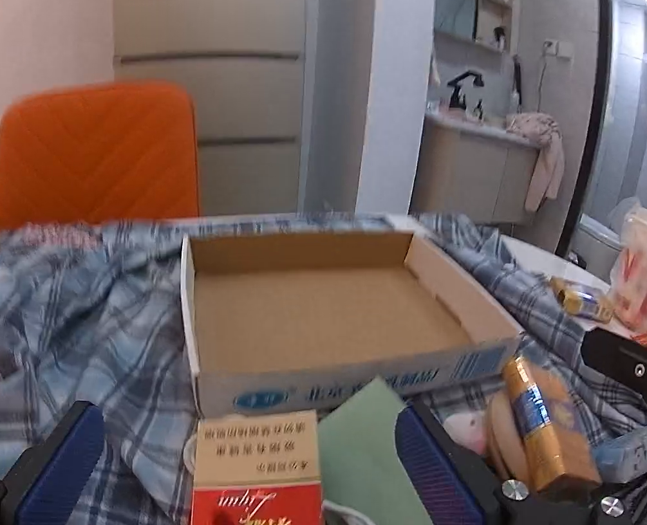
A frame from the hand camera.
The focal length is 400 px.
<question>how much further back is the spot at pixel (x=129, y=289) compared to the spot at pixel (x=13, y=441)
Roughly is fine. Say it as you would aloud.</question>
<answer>eighteen centimetres</answer>
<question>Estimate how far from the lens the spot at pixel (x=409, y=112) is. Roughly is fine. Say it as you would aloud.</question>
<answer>one hundred thirty centimetres</answer>
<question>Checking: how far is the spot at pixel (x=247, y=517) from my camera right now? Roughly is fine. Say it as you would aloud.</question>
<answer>thirteen centimetres</answer>
